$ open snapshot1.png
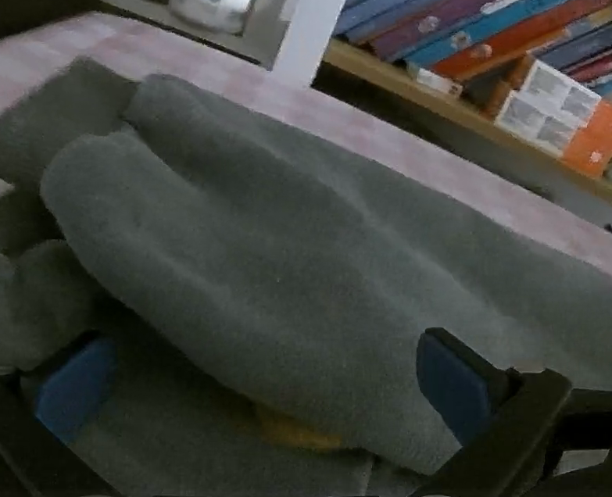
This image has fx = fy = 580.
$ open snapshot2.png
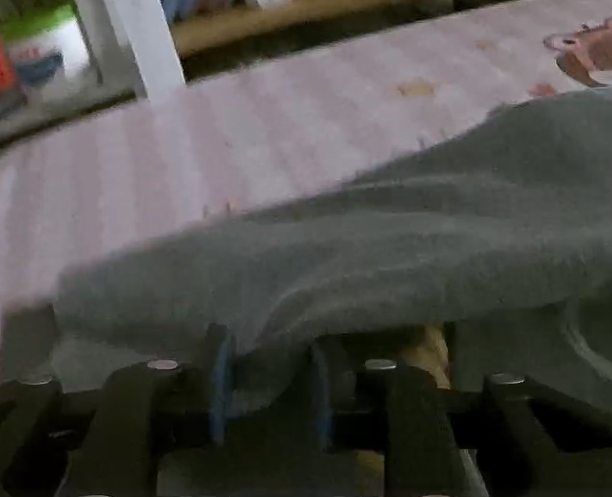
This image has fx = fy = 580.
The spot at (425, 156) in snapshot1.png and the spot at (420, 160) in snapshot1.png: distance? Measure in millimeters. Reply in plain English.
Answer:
It comes to 15 mm.
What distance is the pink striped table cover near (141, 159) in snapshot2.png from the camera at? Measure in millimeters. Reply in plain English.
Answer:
That's 440 mm.
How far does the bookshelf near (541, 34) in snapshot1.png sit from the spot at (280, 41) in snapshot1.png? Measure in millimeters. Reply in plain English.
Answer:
I get 287 mm.
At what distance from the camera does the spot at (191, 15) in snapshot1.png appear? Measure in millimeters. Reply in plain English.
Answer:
The spot at (191, 15) in snapshot1.png sits about 563 mm away.
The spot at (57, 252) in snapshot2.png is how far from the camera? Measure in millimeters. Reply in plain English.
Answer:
Roughly 360 mm.
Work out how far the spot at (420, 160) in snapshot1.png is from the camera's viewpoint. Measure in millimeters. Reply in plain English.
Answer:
486 mm from the camera.
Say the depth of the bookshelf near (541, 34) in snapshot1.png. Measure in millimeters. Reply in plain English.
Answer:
Depth: 569 mm.
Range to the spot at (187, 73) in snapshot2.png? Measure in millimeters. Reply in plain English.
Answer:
Maybe 585 mm.
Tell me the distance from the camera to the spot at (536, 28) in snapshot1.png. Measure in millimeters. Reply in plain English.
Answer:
Depth: 567 mm.
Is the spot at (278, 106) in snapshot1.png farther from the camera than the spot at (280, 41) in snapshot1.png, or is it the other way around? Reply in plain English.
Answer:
Farther: the spot at (280, 41) in snapshot1.png
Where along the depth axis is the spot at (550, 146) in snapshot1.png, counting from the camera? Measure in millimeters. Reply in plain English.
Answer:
572 mm from the camera.
